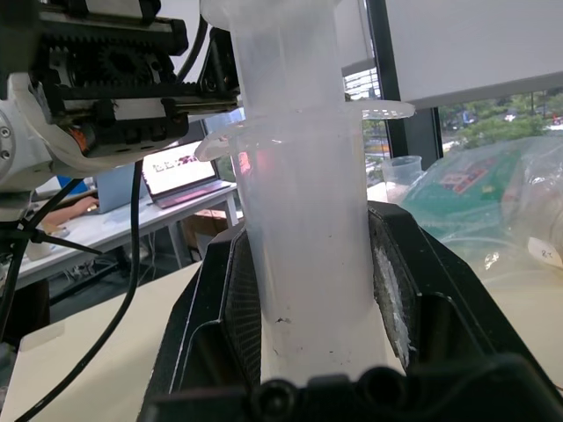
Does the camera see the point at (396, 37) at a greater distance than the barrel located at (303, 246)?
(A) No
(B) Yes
B
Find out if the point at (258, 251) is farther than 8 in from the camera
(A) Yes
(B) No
B
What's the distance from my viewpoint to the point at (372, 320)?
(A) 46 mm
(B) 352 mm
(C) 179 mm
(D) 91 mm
D
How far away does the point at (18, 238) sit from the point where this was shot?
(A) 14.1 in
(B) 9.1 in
B
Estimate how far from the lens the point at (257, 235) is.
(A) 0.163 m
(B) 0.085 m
B
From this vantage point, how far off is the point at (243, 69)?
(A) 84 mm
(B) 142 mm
A
